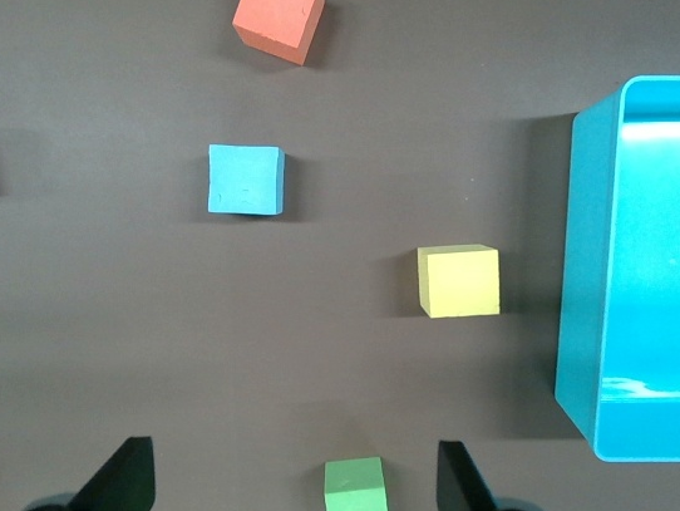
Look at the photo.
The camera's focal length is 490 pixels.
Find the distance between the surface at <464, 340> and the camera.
Approximately 513 millimetres.
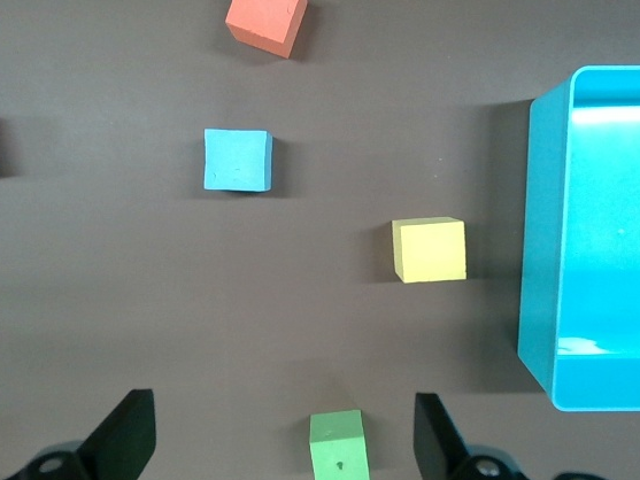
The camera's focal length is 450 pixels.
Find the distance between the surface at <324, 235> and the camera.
Approximately 512 millimetres.
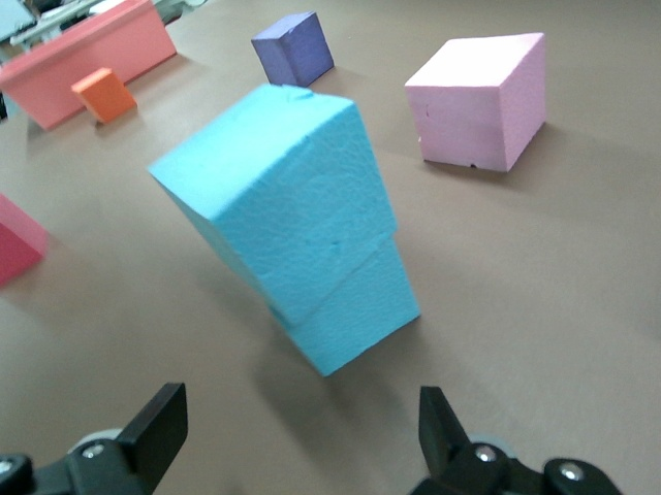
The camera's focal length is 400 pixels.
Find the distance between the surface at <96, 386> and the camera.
Approximately 256 millimetres.
